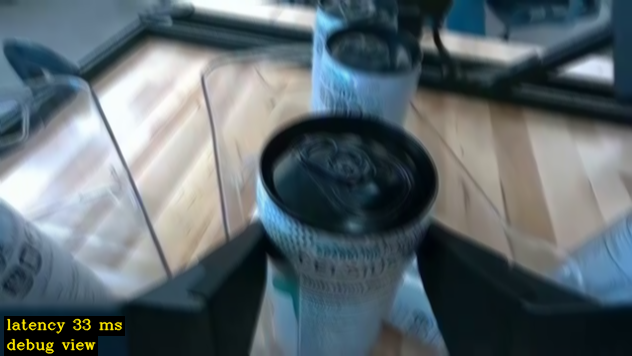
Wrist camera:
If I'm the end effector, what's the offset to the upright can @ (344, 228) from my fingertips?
Looks like 0.3 centimeters to the left, 1.6 centimeters up and 2.4 centimeters back.
